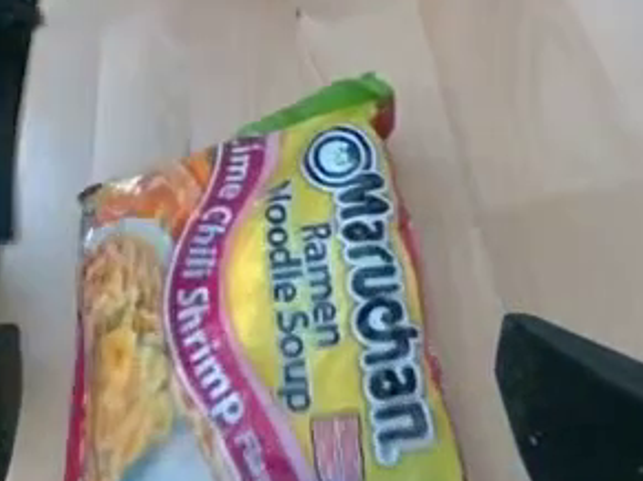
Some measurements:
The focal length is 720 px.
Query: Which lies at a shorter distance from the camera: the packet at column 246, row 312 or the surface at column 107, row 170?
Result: the packet at column 246, row 312
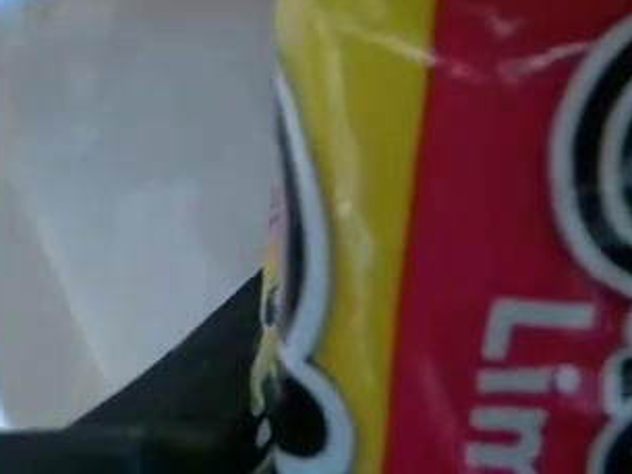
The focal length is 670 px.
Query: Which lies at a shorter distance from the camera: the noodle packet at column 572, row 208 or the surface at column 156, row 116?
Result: the noodle packet at column 572, row 208
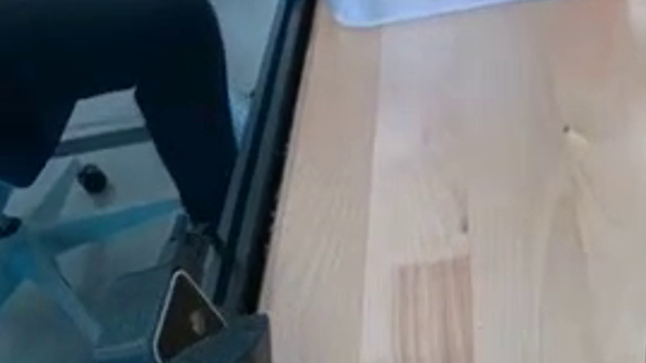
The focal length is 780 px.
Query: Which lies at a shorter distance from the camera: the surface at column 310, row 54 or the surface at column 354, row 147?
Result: the surface at column 354, row 147
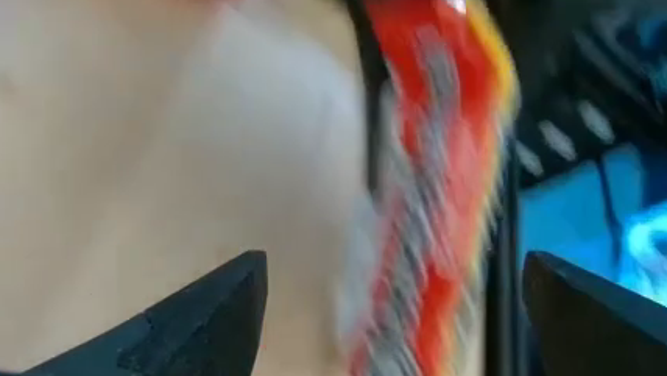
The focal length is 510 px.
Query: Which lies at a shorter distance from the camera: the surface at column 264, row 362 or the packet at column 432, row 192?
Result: the packet at column 432, row 192
